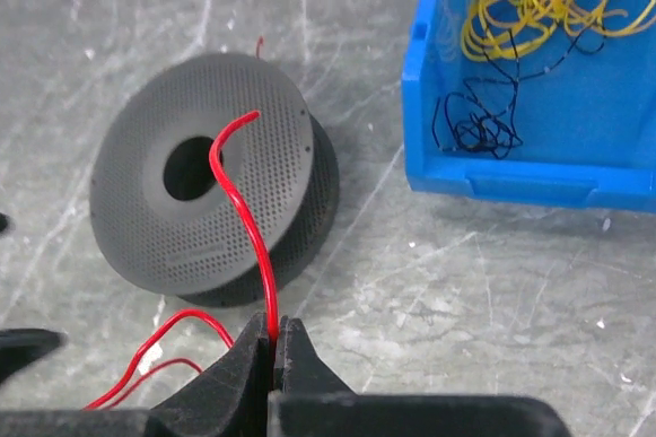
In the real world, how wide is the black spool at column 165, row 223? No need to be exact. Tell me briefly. Around 206 mm across.
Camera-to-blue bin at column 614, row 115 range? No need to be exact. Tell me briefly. Somewhere near 337 mm.
